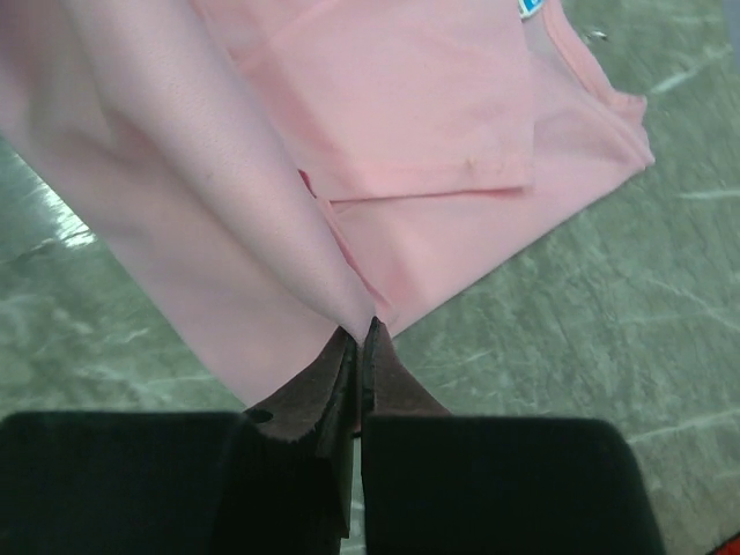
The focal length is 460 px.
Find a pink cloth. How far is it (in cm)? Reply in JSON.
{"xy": [448, 127], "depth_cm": 22.8}
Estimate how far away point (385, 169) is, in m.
0.225
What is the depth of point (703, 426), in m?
0.295
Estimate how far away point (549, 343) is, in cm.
26.4
